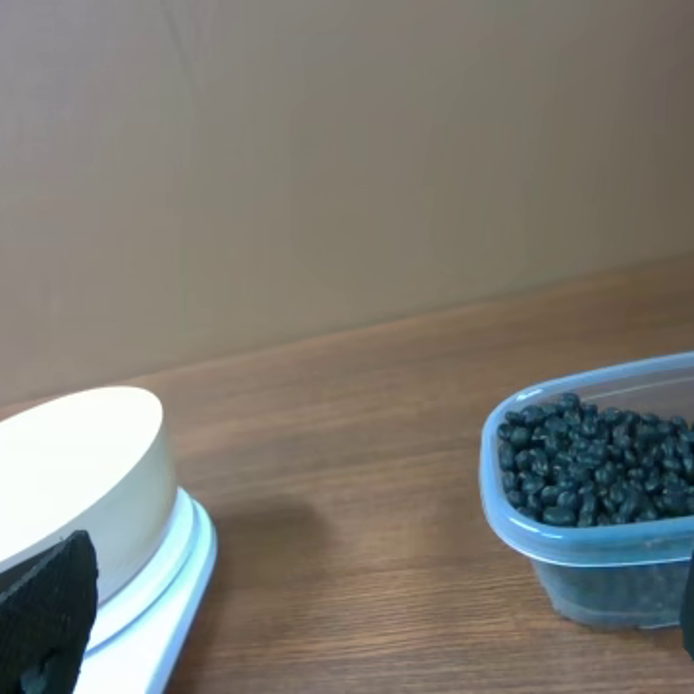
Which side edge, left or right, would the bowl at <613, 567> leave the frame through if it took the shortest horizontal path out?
Right

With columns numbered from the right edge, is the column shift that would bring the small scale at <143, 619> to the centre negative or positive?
Negative

